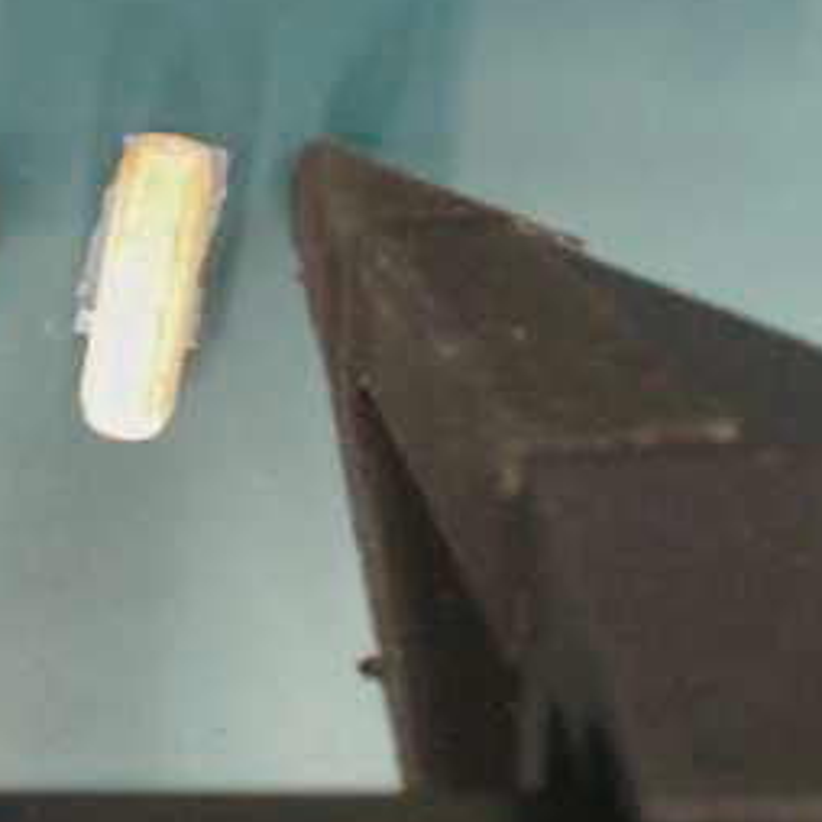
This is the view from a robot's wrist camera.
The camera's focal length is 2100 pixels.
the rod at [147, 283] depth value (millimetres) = 162
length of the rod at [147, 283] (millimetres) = 25
